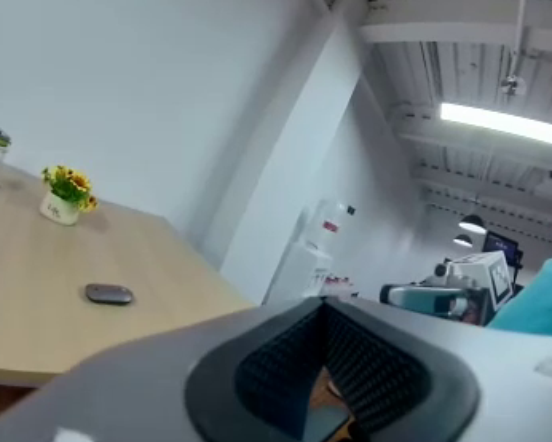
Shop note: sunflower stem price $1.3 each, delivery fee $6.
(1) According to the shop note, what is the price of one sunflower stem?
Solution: One sunflower stem costs $1.3.
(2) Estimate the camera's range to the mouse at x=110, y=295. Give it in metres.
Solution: about 0.49 m
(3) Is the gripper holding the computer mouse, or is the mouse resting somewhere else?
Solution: The gripper isn't holding the mouse, which is resting on the table.
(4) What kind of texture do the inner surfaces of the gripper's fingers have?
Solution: They have a dark, grid-like textured pattern.
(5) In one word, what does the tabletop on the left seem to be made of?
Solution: Wood
